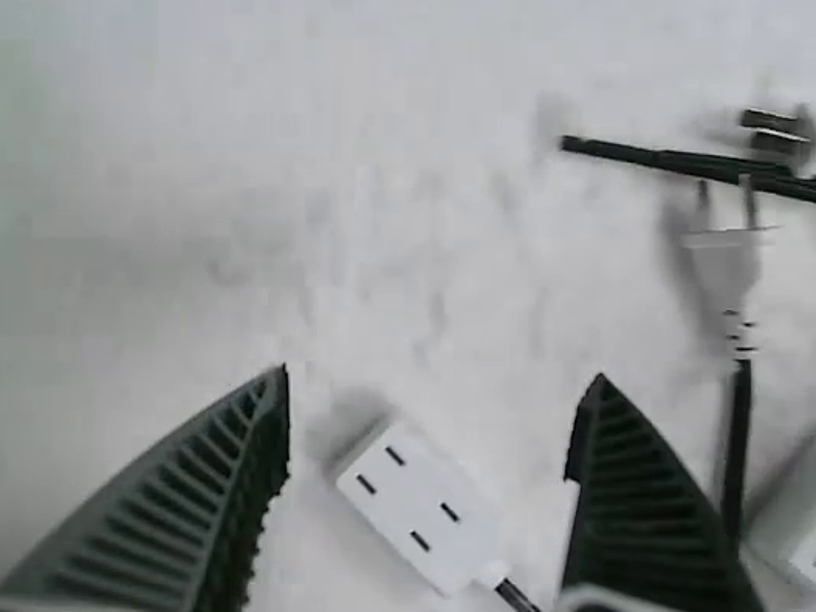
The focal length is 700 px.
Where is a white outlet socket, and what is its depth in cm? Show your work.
Pixel: (423, 510)
Opposite edges: (361, 443), (499, 581)
Size in pixels = sqrt((499 - 361)^2 + (581 - 443)^2) = 195 px
Actual size: about 5.8 cm
Depth = focal length * actual size / size in pixels = 700 * 5.8 / 195 = 20.8 cm
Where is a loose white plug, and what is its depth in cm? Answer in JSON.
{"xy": [730, 254], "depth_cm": 21.6}
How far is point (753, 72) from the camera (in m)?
0.222
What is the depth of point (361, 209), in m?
0.236
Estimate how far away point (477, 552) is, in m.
0.211
